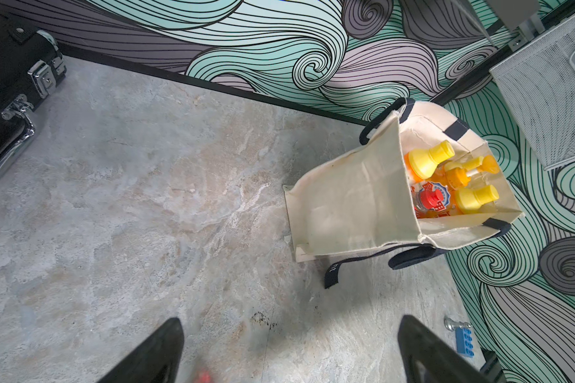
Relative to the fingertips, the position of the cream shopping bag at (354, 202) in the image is higher.
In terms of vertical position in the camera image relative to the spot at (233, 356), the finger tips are further up.
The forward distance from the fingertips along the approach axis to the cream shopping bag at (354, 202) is 8.2 in.
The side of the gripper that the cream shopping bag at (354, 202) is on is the right.
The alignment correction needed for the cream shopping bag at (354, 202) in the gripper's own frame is 3.5 in right and 2.1 in down.
